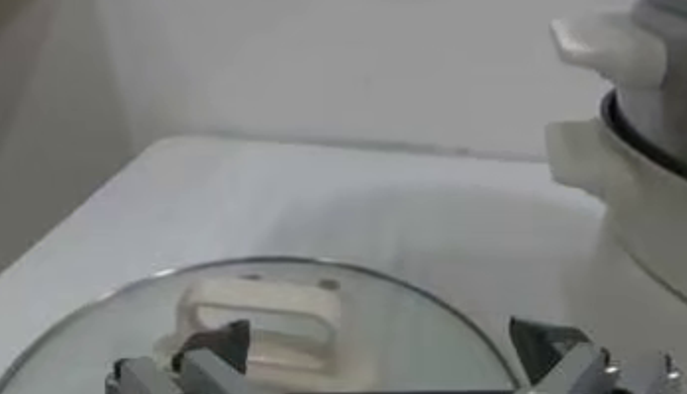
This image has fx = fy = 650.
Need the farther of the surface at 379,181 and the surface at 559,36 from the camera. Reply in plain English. Between the surface at 559,36 and the surface at 379,181, the one that lies farther from the camera is the surface at 379,181.
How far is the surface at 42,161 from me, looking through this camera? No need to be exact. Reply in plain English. Seen from the camera, the surface at 42,161 lies at a depth of 771 millimetres.
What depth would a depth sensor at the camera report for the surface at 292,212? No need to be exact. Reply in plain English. The depth at the surface at 292,212 is 560 millimetres.
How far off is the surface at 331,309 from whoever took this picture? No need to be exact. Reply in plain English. From where the picture was taken, the surface at 331,309 is about 317 millimetres away.
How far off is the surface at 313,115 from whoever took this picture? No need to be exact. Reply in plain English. The camera sees the surface at 313,115 at a depth of 703 millimetres.
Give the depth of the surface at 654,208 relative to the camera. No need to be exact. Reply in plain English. From the viewpoint of this photo, the surface at 654,208 is 293 millimetres away.
